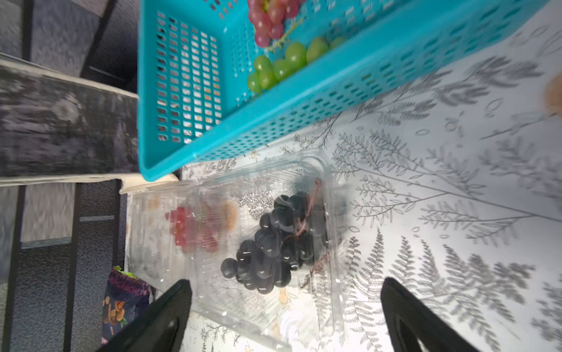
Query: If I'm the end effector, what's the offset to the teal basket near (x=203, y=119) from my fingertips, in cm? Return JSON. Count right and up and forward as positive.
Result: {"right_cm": -11.1, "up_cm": 3.5, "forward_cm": 20.9}
